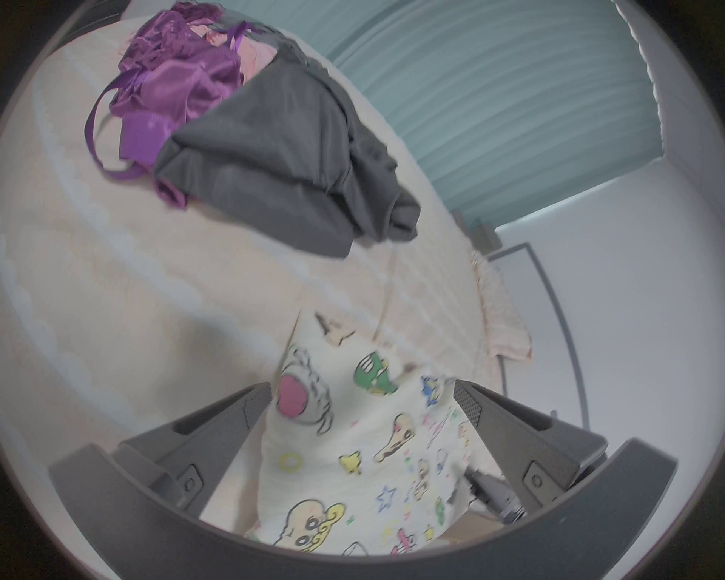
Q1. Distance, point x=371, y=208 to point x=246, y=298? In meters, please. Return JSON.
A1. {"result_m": 0.161}

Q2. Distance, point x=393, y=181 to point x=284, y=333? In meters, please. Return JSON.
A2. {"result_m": 0.197}

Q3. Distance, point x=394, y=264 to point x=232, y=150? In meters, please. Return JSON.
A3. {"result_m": 0.257}

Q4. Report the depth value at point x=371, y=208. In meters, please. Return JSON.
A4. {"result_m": 0.214}

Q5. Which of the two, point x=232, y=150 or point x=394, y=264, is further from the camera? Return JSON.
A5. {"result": "point x=394, y=264"}

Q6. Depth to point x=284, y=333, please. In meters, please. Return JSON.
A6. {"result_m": 0.141}

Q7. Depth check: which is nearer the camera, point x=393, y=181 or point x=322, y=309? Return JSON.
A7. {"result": "point x=322, y=309"}

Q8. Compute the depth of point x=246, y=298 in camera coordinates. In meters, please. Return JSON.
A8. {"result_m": 0.127}

